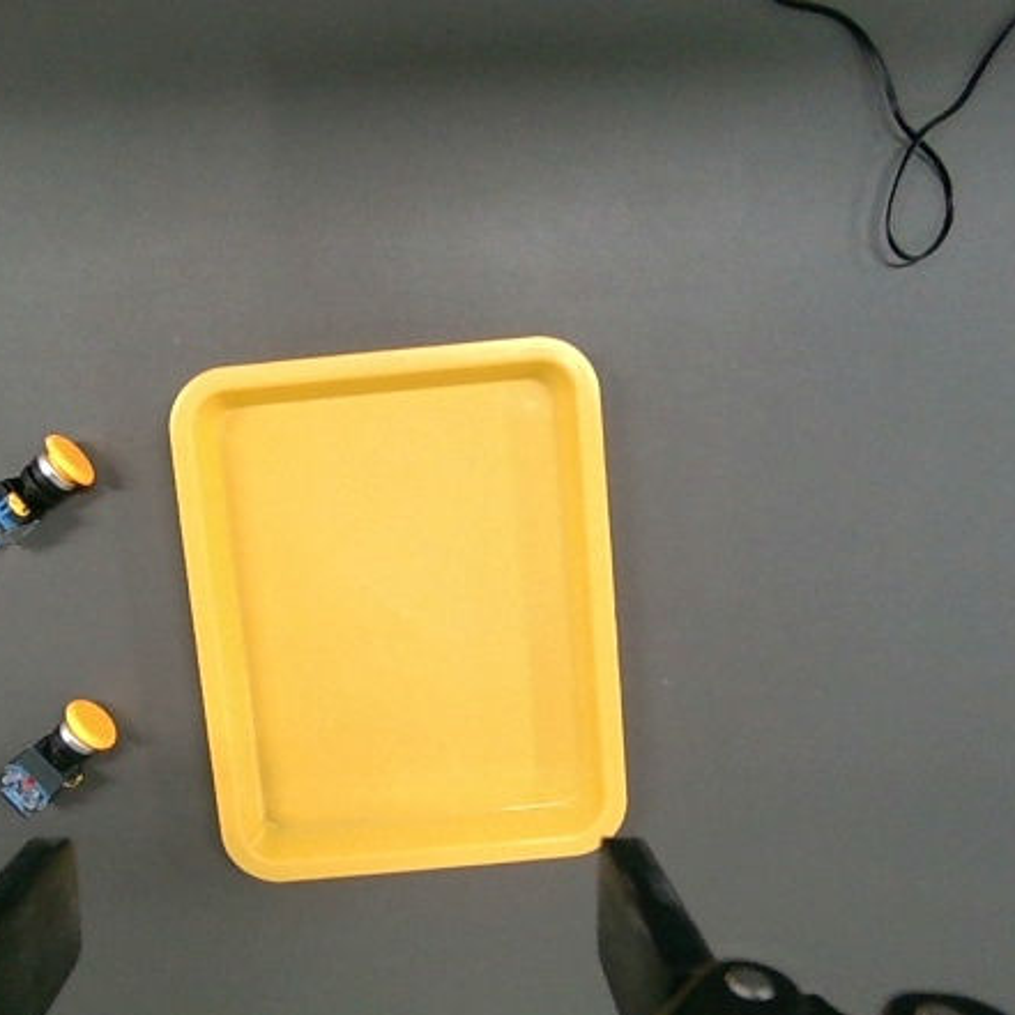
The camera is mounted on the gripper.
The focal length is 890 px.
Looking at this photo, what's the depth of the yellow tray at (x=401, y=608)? 590 mm
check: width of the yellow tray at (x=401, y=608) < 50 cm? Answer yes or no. Yes
